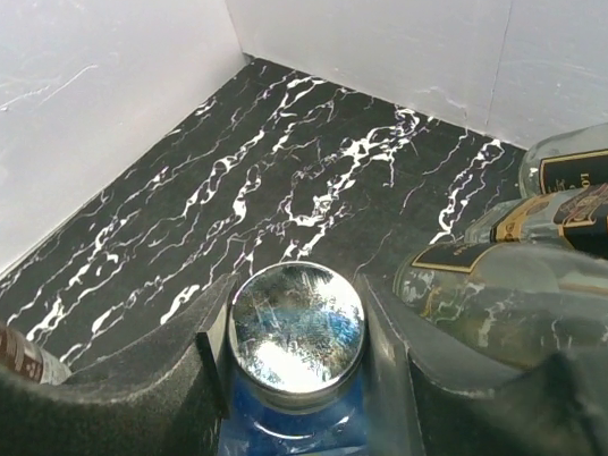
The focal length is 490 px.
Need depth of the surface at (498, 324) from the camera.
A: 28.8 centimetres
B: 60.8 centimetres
A
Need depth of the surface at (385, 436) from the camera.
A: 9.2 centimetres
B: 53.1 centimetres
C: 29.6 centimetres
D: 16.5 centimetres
A
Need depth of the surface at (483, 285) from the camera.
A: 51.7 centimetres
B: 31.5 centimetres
B
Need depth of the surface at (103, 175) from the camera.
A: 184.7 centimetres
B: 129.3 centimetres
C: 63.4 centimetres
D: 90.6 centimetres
C
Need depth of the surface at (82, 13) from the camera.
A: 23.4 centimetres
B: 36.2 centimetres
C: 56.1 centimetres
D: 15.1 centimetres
C
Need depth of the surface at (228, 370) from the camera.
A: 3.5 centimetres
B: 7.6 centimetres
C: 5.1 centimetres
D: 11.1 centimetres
D
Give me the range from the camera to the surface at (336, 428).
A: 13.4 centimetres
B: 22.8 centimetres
A
